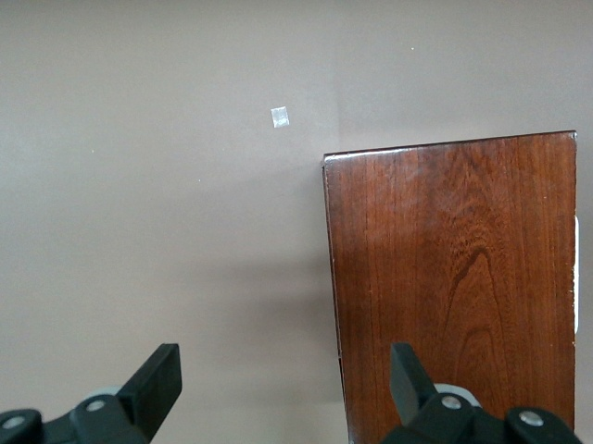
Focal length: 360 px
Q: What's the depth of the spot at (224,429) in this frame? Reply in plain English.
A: Seen from the camera, the spot at (224,429) lies at a depth of 64.5 centimetres.
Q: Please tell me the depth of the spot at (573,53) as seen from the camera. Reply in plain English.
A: The distance between the lens and the spot at (573,53) is 53.6 centimetres.
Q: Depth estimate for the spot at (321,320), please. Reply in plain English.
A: Seen from the camera, the spot at (321,320) lies at a depth of 60.8 centimetres.
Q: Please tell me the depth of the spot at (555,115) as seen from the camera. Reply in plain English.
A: The depth of the spot at (555,115) is 55.0 centimetres.
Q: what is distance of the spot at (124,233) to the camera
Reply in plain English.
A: The z-distance from the camera to the spot at (124,233) is 59.8 centimetres.
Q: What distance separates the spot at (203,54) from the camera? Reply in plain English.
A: From the lens, the spot at (203,54) is about 55.2 centimetres away.
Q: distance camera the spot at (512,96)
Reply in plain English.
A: The distance from the camera to the spot at (512,96) comes out to 54.8 centimetres.
